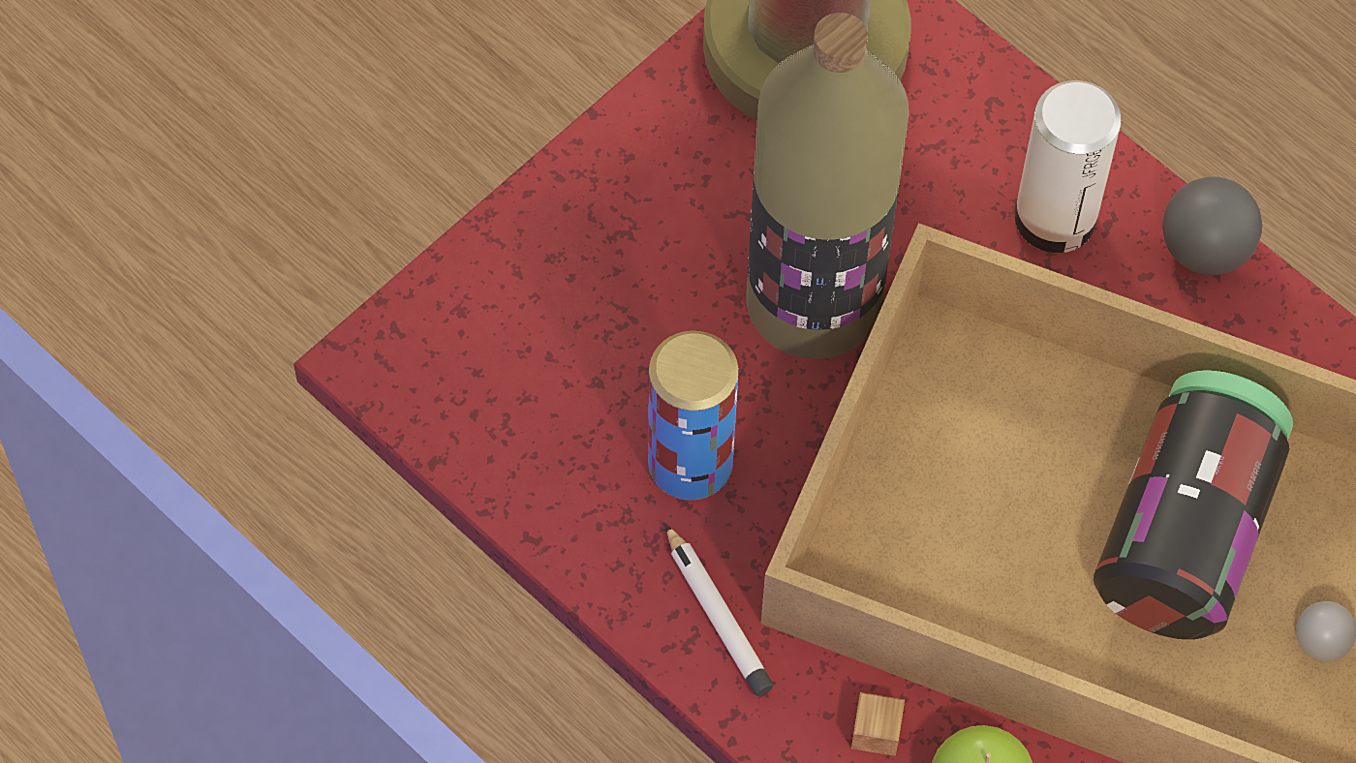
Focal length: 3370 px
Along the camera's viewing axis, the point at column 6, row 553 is 3.06 meters out.
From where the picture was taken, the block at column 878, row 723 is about 2.01 meters away.
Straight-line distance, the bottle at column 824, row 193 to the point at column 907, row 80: 0.30 meters.
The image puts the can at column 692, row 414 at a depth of 1.99 meters.
